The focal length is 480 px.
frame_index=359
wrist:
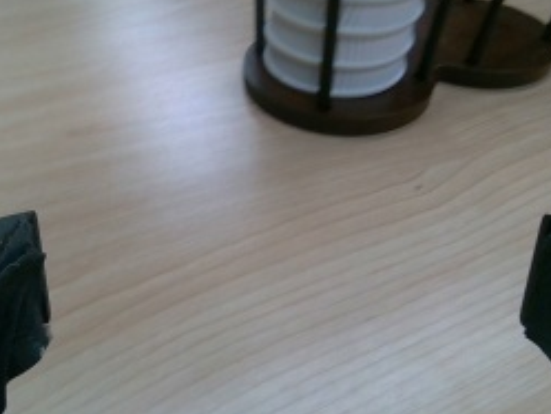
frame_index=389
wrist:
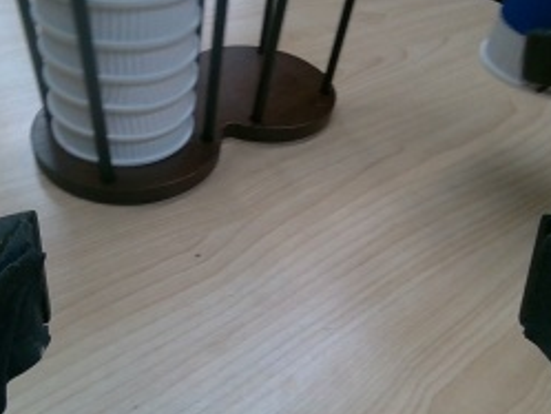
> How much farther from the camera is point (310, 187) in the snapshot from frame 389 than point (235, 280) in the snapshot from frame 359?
0.097m
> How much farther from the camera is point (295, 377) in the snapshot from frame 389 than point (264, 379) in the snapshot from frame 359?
0.037m
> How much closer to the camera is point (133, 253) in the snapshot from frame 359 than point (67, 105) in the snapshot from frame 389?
0.039m
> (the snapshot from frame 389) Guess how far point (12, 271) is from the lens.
about 0.071m
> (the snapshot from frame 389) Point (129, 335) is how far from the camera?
about 0.191m
